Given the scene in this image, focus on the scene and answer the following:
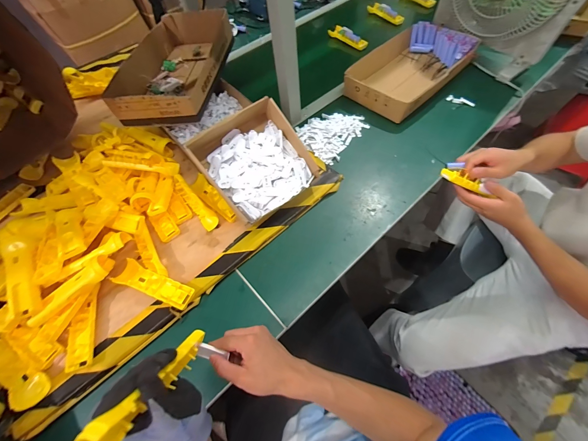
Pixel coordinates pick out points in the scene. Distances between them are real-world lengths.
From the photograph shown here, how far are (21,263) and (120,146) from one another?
321 mm

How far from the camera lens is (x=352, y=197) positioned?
2.038ft

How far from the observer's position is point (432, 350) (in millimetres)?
665

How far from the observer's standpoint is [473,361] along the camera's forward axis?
63.3 centimetres

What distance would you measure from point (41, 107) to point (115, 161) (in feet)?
1.37

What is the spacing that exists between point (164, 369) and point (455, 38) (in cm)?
111.3

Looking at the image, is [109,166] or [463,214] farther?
[463,214]

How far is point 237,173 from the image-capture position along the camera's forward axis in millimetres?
564

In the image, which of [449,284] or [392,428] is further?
[449,284]

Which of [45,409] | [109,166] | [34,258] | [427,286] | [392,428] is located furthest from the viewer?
[427,286]

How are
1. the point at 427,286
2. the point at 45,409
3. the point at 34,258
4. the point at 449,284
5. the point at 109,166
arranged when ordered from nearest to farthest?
the point at 45,409 → the point at 34,258 → the point at 109,166 → the point at 449,284 → the point at 427,286

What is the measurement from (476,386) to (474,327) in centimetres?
60.2

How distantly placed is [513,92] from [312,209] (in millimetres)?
764

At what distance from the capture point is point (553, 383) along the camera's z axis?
3.377 feet

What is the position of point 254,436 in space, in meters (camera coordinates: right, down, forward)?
(-0.074, 0.411, 0.491)

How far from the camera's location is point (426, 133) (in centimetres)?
71.2

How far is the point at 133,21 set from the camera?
206.1 cm

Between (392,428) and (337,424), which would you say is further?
(337,424)

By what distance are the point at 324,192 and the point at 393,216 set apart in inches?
6.60

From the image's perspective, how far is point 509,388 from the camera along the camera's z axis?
3.328 feet

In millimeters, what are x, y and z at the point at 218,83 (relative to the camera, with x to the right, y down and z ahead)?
(-216, -395, 747)

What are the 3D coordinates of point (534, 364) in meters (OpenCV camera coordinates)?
(0.982, 0.587, 1.042)

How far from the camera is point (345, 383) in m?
0.39
